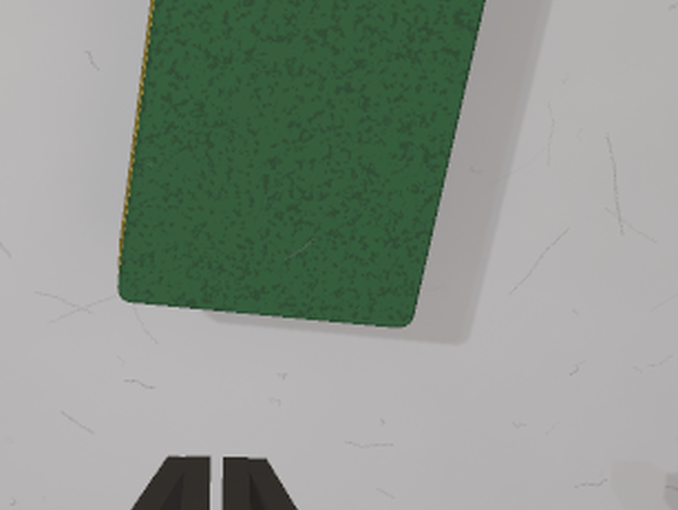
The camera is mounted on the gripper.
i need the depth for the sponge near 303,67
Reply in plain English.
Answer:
From the viewpoint of this photo, the sponge near 303,67 is 0.216 meters away.
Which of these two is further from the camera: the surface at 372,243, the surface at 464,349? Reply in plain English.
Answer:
Out of the surface at 372,243 and the surface at 464,349, the one further from the camera is the surface at 464,349.
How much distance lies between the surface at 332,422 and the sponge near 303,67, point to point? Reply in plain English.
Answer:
The direct distance between the surface at 332,422 and the sponge near 303,67 works out to 0.115 meters.
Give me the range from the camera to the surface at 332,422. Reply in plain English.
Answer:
The depth of the surface at 332,422 is 0.289 meters.
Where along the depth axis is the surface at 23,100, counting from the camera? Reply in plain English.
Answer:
The estimated depth of the surface at 23,100 from the camera is 0.236 meters.
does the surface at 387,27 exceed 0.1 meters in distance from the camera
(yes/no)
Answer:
yes
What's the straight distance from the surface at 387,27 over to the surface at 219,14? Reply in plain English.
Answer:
A straight line from the surface at 387,27 to the surface at 219,14 would be 0.037 meters long.
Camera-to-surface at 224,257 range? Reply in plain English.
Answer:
Judging by eye, the surface at 224,257 is 0.230 meters from the camera.
